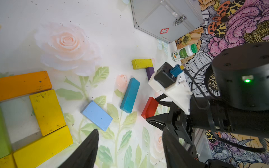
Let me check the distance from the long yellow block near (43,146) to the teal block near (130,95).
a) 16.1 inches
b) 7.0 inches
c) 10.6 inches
b
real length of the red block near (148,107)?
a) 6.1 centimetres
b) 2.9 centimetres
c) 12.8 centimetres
a
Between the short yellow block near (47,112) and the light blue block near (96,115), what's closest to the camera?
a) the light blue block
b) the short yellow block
b
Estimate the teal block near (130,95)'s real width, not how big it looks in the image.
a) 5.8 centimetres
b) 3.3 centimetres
b
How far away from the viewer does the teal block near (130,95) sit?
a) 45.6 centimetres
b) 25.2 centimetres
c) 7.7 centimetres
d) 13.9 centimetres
b
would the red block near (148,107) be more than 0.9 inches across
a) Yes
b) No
a
